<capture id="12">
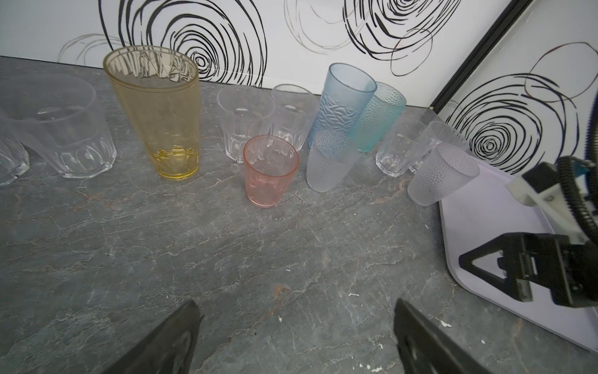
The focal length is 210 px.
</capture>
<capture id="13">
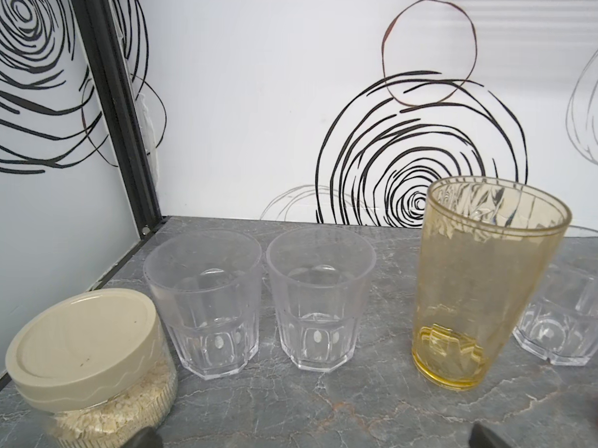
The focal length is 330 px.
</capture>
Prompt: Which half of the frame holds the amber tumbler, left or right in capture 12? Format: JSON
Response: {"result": "left"}

